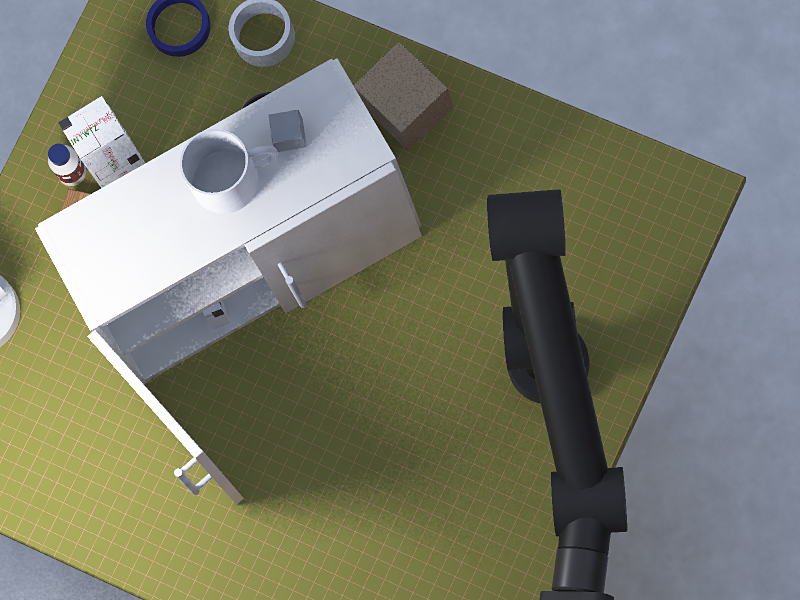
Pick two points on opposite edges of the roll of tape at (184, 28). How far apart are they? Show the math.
Physical size: about 9.4 cm
Edges: (146, 28), (209, 28)
Size in the image = 209 - 146 = 63 px
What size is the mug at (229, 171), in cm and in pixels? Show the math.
Physical size: about 11.2 cm
Edges: (185, 146), (256, 187)
Size in the image = sqrt((256 - 185)^2 + (187 - 146)^2) = 82 px
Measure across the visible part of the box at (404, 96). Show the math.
Physical size: about 12.5 cm
Edges: (373, 66), (433, 125)
Size in the image = sqrt((433 - 373)^2 + (125 - 66)^2) = 84 px
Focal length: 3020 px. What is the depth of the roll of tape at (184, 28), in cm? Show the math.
Distance from the camera = focal length * physical size / size in the image = 3020 * 9.4 / 63 = 450.6 cm
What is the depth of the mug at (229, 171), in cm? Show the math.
Distance from the camera = focal length * physical size / size in the image = 3020 * 11.2 / 82 = 412.5 cm
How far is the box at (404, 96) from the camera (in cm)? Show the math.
Distance from the camera = focal length * physical size / size in the image = 3020 * 12.5 / 84 = 449.4 cm
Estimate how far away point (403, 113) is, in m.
4.33
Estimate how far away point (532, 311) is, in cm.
399.1
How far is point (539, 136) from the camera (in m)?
4.39
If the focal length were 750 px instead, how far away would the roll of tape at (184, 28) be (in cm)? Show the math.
Distance from the camera = focal length * physical size / size in the image = 750 * 9.4 / 63 = 111.9 cm
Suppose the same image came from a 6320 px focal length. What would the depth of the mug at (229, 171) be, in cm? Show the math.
Distance from the camera = focal length * physical size / size in the image = 6320 * 11.2 / 82 = 863.2 cm
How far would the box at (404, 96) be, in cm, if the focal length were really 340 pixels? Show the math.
Distance from the camera = focal length * physical size / size in the image = 340 * 12.5 / 84 = 50.6 cm
